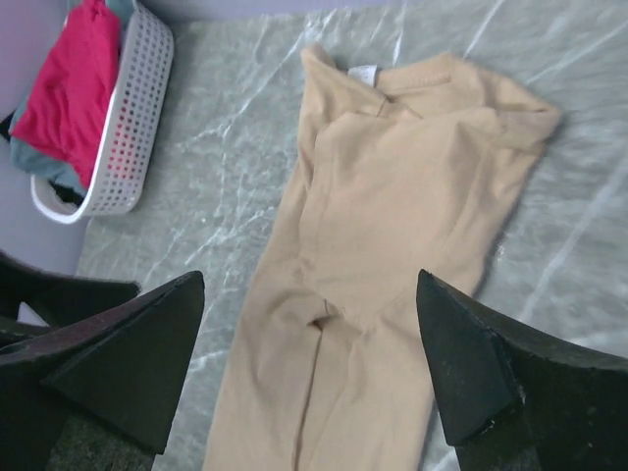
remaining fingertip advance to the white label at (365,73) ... 28.3 cm
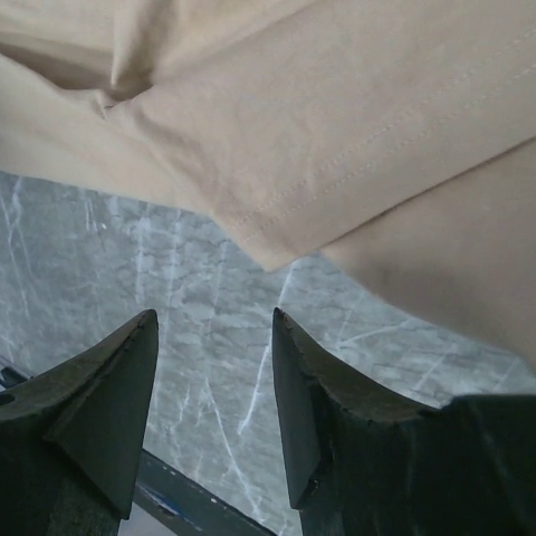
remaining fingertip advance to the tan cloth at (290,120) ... 5.2 cm
